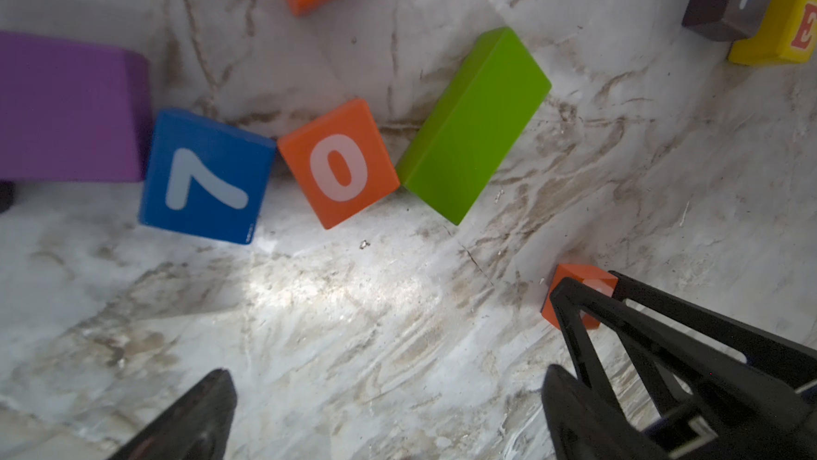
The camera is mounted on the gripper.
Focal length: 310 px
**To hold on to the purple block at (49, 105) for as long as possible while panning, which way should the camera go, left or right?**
Left

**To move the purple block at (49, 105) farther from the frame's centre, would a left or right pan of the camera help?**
Right

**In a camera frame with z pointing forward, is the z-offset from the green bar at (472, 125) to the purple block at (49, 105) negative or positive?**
Negative

